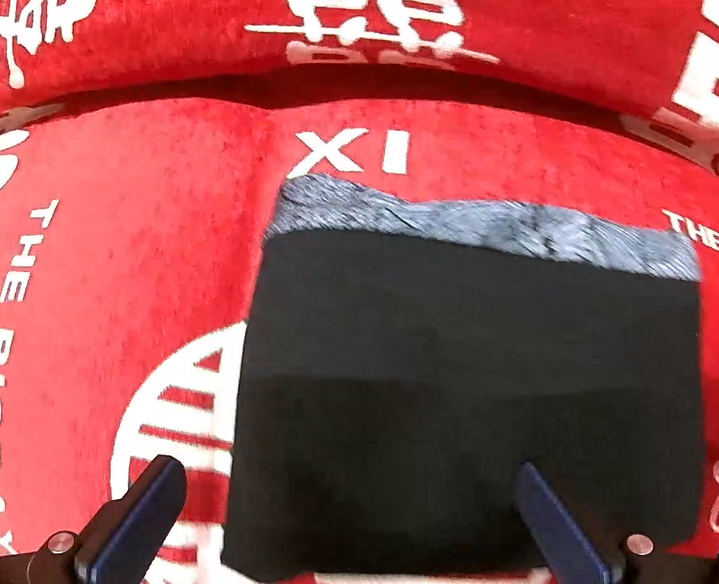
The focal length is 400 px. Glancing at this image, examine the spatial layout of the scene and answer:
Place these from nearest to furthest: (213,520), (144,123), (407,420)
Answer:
1. (407,420)
2. (213,520)
3. (144,123)

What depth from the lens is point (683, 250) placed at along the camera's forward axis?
17.9 cm

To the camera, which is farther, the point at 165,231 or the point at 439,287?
the point at 165,231

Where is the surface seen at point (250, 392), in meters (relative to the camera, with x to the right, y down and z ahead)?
(-0.048, 0.044, 0.168)

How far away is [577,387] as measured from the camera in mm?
168

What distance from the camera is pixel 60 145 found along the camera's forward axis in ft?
1.014

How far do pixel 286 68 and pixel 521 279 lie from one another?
0.884 ft

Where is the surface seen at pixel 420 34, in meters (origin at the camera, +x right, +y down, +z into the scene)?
(0.048, -0.204, 0.261)

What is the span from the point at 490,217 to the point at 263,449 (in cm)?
15.6

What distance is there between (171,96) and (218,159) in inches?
4.01

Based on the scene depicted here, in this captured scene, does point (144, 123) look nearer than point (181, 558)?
No

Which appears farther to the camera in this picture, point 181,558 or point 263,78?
point 263,78

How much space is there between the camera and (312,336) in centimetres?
17.3

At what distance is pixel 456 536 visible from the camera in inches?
5.89

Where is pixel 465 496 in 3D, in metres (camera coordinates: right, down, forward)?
(0.048, 0.090, 0.156)

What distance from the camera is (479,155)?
301 mm

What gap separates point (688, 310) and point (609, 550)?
7.28 inches

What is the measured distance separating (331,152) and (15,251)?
0.299 m

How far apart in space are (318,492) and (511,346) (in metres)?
0.110

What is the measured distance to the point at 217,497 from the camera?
0.235m

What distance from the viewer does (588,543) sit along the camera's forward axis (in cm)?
6.3

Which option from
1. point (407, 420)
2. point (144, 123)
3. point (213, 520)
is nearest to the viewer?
point (407, 420)

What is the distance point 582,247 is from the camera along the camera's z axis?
191mm
